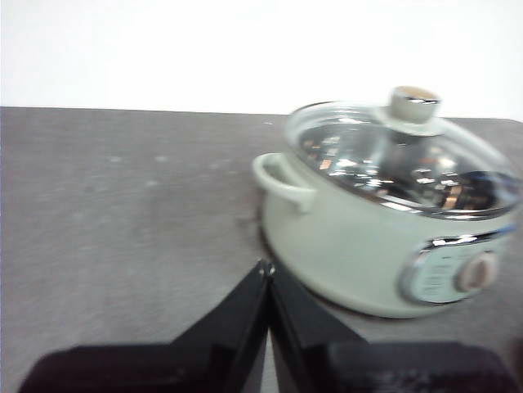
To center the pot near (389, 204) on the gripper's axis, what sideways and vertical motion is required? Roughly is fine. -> It's 0.09 m to the right and 0.03 m down in the gripper's frame.
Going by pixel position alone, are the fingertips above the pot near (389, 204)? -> No.
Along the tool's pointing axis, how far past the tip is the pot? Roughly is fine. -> Approx. 0.15 m.
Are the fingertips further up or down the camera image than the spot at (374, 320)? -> The fingertips are further up in the camera image.
